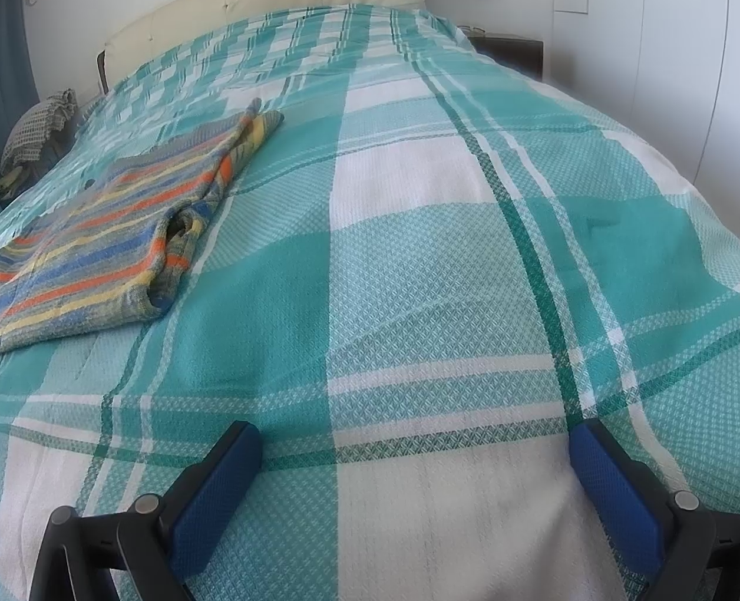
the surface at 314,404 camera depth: 96 mm
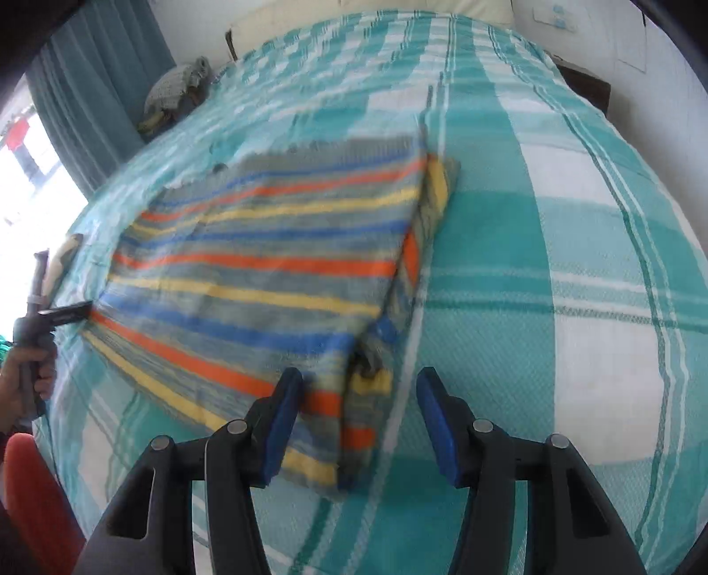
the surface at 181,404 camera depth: 136 mm
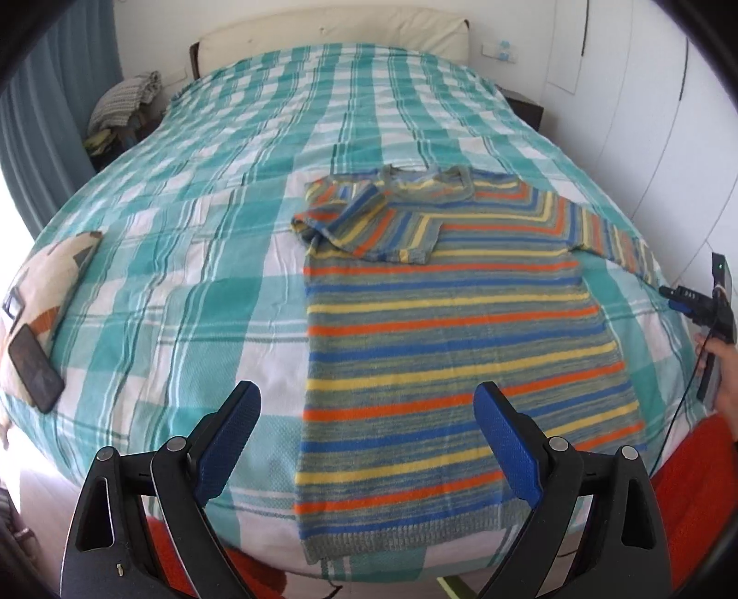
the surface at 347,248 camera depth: 338 mm
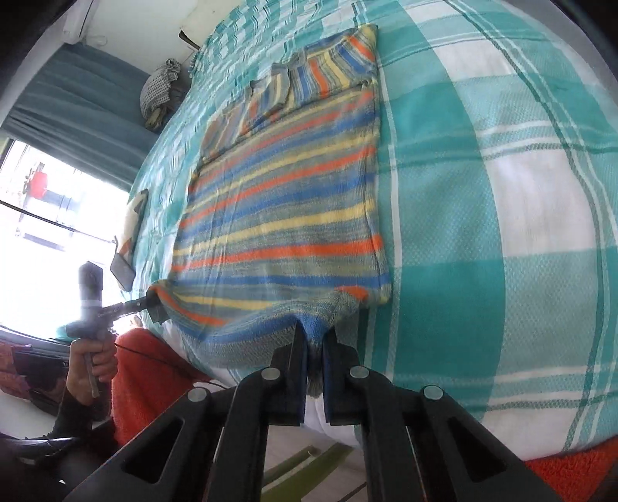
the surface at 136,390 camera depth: 278 mm
